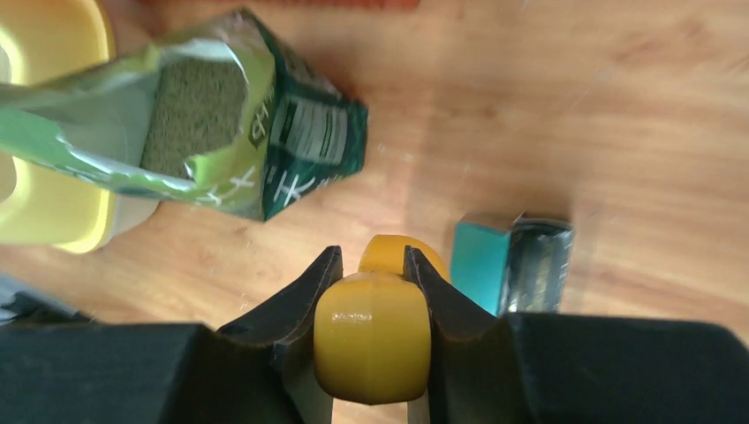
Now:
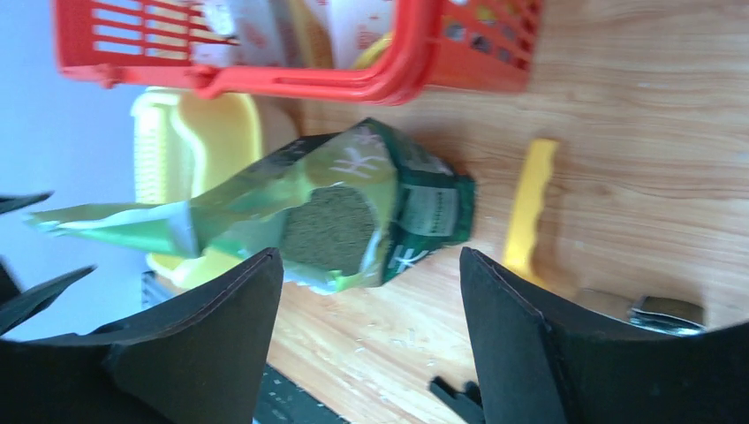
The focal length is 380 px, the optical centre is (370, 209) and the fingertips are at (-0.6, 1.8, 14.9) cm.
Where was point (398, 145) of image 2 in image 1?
[281, 49]
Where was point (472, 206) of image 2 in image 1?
[364, 133]
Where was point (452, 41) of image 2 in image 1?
out of view
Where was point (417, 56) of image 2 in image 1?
out of view
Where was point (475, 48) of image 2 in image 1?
out of view
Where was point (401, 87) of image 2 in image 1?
out of view
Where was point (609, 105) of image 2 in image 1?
[495, 24]
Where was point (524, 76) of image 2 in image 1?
out of view
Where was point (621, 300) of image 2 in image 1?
[504, 218]
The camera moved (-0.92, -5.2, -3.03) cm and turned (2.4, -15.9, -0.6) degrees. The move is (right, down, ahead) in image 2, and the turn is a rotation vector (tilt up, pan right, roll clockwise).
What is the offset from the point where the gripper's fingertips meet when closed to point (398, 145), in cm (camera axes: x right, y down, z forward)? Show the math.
Same point in image 1: (281, 49)
Lens distortion: small
Without the rotation = (281, 49) rotated by (-2.4, 15.9, 0.6) degrees = (390, 71)
Disparity in y = 71 - 145 = -74 px
Pixels from centre = 71 - 209 = -138 px
Depth = (focal length × move down - pixels from centre × move ahead) / disparity = (380 × (-5.2) - (-138) × (-3.03)) / (-74) = (-1976 - 418.14) / (-74) = -2394.14 / (-74) = 32.4 cm
Right of the camera = (x - centre x) × depth / focal length = (398 - 370) × 32.4 / 380 = 2.4 cm
Down from the camera = (y - centre y) × depth / focal length = (145 - 209) × 32.4 / 380 = -5.5 cm
Offset = (right, down, depth) - fingertips = (2.4, -5.5, 32.4) - (-0.6, 1.8, 14.9) = (3.0, -7.3, 17.5) cm
Is that point where the fingertips would close? no
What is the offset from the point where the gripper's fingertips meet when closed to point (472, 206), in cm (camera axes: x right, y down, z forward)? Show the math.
Same point in image 1: (364, 133)
Lens distortion: small
Without the rotation = (364, 133) rotated by (-2.4, 15.9, 0.6) degrees = (472, 148)
Disparity in y = 148 - 206 = -58 px
Pixels from centre = 148 - 209 = -61 px
Depth = (focal length × move down - pixels from centre × move ahead) / disparity = (380 × (-5.2) - (-61) × (-3.03)) / (-58) = (-1976 - 184.83) / (-58) = -2160.83 / (-58) = 37.3 cm
Right of the camera = (x - centre x) × depth / focal length = (472 - 370) × 37.3 / 380 = 10.0 cm
Down from the camera = (y - centre y) × depth / focal length = (206 - 209) × 37.3 / 380 = -0.3 cm
Offset = (right, down, depth) - fingertips = (10.0, -0.3, 37.3) - (-0.6, 1.8, 14.9) = (10.6, -2.1, 22.4) cm
Is that point where the fingertips would close? no
